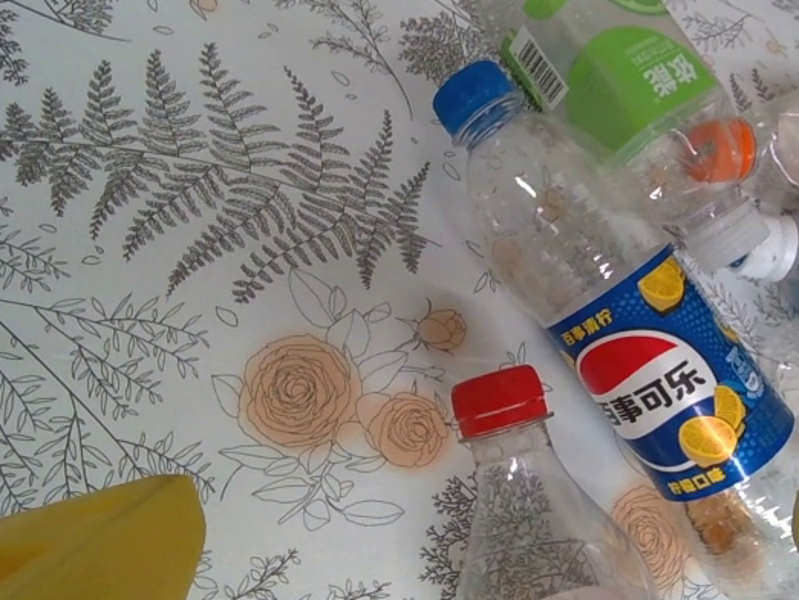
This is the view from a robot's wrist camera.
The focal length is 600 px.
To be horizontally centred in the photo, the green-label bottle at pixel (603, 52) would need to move left.
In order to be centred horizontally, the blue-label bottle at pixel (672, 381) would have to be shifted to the left.
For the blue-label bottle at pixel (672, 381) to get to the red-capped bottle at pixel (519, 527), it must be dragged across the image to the left.
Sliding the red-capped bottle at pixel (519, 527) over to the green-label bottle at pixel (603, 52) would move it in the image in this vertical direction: up.
